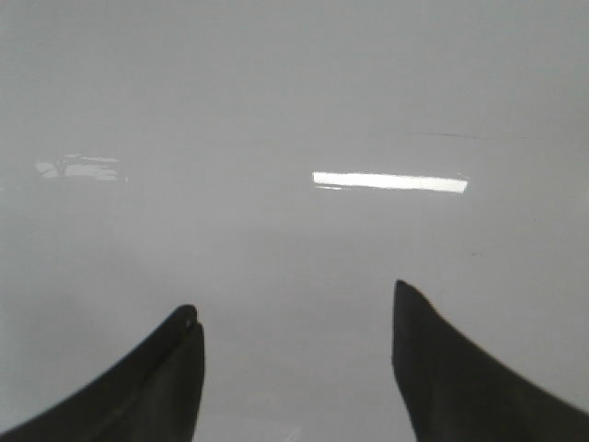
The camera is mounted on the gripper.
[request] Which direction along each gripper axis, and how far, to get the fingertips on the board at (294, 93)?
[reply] left: 0.002 m / up: 0.028 m / forward: 0.308 m
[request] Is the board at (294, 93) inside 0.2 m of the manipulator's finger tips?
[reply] no
